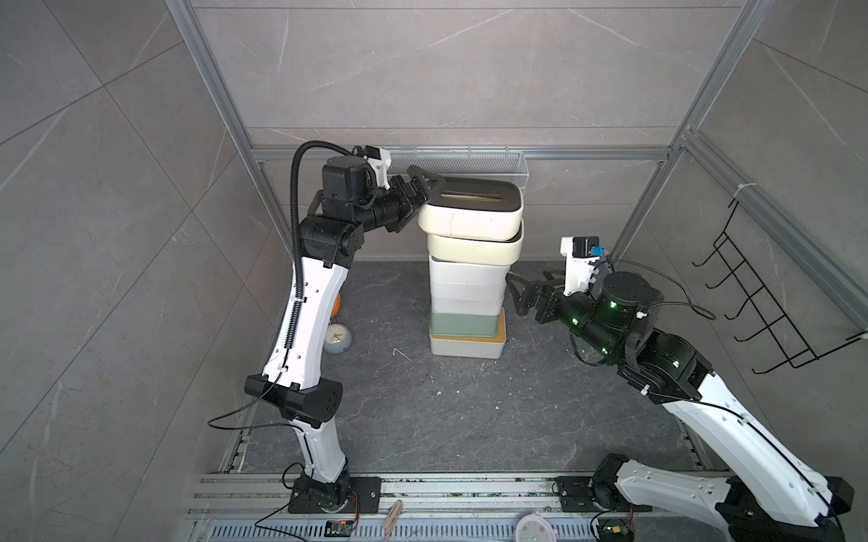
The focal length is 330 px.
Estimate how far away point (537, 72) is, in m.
0.788
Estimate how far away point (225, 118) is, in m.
0.844
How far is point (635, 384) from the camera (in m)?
0.429
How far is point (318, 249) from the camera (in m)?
0.460
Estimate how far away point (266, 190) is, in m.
1.005
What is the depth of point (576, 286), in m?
0.513
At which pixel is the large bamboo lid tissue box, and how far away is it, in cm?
(473, 347), 96.2 cm
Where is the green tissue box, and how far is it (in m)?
(441, 324), 0.902 m
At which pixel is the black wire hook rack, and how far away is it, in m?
(797, 354), 0.599 m
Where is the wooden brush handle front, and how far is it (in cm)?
(398, 506), 72.7 cm
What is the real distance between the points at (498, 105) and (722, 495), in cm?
88.6
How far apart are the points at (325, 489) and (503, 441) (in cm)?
42.7
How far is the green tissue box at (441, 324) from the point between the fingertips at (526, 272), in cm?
35.9
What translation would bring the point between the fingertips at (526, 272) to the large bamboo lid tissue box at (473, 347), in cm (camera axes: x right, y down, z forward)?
-6.4, 20.2, 35.7
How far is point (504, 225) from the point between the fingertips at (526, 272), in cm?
9.8
